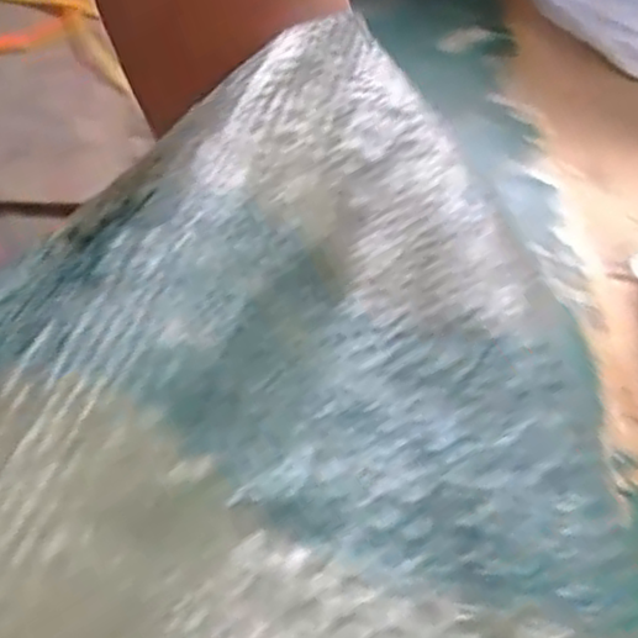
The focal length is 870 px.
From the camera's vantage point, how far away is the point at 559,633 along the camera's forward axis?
14.8 cm

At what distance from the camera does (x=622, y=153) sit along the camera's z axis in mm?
1628

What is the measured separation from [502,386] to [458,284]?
3.0 centimetres

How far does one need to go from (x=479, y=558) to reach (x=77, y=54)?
1.281m

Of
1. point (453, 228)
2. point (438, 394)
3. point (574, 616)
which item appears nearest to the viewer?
point (574, 616)

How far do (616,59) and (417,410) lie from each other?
158.7cm

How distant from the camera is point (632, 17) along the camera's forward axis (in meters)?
1.520

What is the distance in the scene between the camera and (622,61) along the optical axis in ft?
5.164

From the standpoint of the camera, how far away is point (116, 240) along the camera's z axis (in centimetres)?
16.9

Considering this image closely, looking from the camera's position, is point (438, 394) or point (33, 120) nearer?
point (438, 394)

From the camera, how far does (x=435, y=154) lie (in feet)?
0.777

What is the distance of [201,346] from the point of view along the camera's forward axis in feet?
0.527

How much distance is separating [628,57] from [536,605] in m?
1.574

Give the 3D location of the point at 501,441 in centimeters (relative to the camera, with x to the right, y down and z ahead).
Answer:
(3.6, 2.3, 17.6)

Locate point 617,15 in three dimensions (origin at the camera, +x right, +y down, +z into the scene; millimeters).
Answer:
(541, -549, 1545)

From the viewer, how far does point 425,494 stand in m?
0.168

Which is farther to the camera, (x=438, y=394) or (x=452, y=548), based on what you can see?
(x=438, y=394)

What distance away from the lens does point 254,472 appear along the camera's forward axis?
16.0 cm

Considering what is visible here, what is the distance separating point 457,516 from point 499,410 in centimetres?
2.6

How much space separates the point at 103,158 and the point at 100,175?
0.026 meters

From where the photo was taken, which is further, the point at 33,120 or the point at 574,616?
the point at 33,120

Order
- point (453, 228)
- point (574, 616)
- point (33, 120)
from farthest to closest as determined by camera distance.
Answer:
1. point (33, 120)
2. point (453, 228)
3. point (574, 616)

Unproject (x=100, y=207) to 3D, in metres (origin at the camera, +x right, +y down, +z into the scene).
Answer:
(-0.051, -0.026, 0.202)
